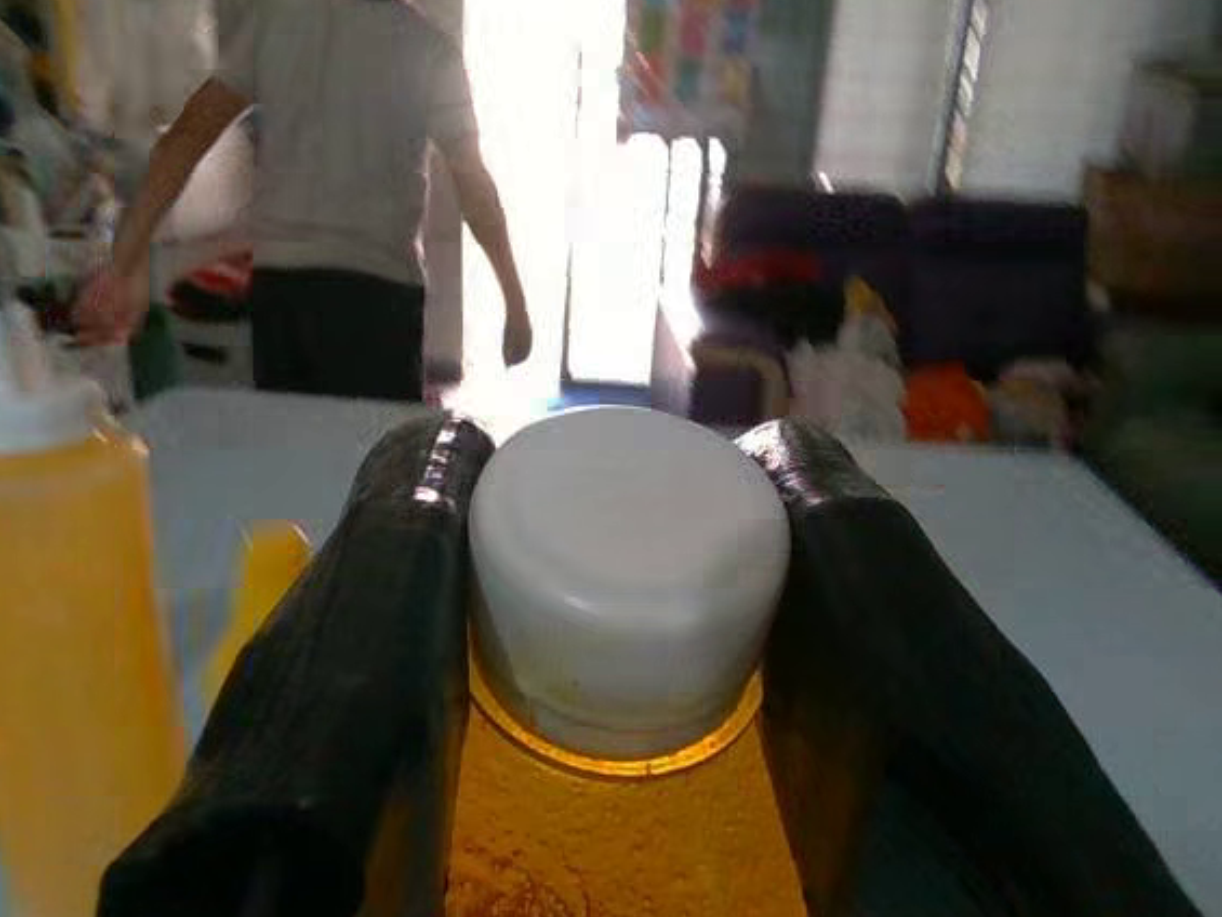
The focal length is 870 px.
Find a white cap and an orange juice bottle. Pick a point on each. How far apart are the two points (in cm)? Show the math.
White cap: at (22, 409), depth: about 22.9 cm
Orange juice bottle: at (37, 492), depth: about 22.8 cm
Difference in the image plane: about 2.2 cm
Depth difference = 22.9 - 22.8 = 0.1 cm
Straight-line distance = sqrt(difference in the image plane^2 + depth difference^2) = sqrt(2.2^2 + 0.1^2) = 2.2 cm
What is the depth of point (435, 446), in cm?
8.0
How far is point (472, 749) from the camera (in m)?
0.08
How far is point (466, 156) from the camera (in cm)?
139.5
